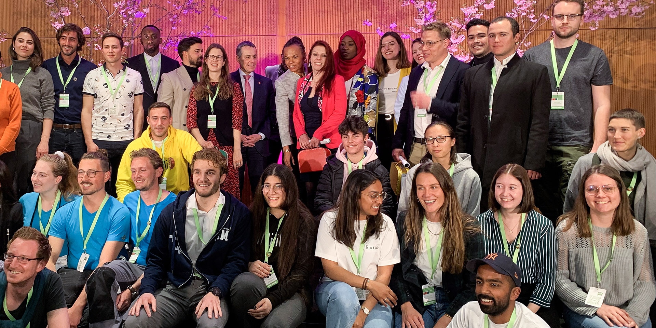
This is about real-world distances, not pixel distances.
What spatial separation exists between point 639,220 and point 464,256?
3.90 feet

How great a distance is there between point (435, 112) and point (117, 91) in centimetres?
256

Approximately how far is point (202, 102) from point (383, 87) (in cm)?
149

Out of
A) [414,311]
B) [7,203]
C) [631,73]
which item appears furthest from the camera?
[631,73]

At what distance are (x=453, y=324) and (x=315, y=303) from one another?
4.10 feet

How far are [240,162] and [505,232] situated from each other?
2262mm

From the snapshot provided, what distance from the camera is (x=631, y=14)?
20.6 ft

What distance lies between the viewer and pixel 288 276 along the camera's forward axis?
132 inches

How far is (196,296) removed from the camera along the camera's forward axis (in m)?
3.28

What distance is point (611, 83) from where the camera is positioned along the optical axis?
12.4 ft

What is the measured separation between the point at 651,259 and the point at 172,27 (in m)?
5.79

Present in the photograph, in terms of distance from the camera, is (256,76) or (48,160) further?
(256,76)

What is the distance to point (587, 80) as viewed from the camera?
3.72 meters

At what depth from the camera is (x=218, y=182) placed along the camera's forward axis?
3.49 meters

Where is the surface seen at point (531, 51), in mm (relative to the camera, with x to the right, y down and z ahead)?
(1417, -780, 3967)

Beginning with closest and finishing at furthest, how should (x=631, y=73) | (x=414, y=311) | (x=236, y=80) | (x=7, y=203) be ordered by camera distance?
(x=414, y=311)
(x=7, y=203)
(x=236, y=80)
(x=631, y=73)

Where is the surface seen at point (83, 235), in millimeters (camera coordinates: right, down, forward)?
(-1545, 455, 3611)

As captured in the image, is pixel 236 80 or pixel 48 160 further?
pixel 236 80

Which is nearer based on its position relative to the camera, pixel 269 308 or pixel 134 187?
pixel 269 308

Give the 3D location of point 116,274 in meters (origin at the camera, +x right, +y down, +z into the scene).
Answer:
(-1.23, 0.64, 3.33)

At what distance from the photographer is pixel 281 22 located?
6906 millimetres

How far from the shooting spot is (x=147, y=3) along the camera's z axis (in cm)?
699

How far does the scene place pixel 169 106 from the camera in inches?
188
